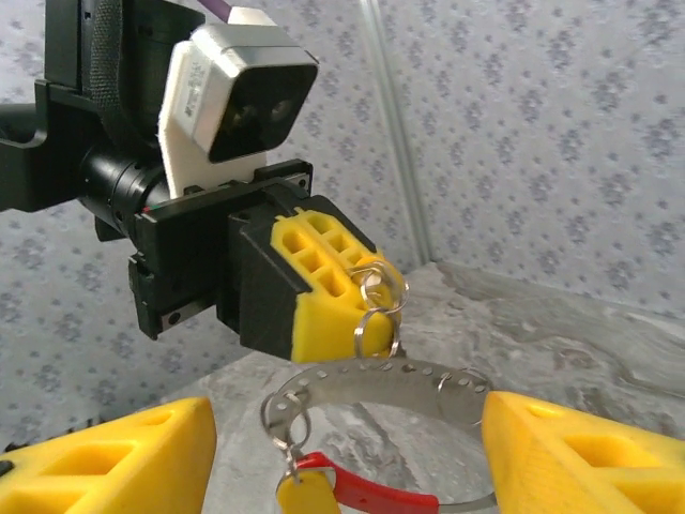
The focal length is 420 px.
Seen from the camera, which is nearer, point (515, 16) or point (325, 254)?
point (325, 254)

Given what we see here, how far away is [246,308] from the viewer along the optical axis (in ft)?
0.57

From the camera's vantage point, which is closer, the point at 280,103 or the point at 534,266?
the point at 280,103

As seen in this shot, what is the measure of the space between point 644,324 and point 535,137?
1.013ft

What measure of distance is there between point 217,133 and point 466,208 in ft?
2.47

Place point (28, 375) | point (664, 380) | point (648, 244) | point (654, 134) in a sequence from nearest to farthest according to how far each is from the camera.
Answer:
point (664, 380) < point (654, 134) < point (648, 244) < point (28, 375)

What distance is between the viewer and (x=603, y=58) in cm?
52.4

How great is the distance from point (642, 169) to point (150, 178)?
0.58 meters

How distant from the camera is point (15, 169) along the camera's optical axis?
8.20 inches

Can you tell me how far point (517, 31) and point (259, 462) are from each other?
0.69 metres

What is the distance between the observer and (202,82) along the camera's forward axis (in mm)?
135

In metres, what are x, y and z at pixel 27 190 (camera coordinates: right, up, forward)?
(-0.163, 0.035, 0.213)

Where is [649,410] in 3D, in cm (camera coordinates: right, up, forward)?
(31.0, -15.6, 42.0)

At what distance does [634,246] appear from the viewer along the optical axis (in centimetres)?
57.6

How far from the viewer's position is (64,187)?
0.753 feet

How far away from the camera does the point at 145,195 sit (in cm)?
20.2

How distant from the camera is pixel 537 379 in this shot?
0.50 metres

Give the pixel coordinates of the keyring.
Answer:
[375,377]

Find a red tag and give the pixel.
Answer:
(369, 495)
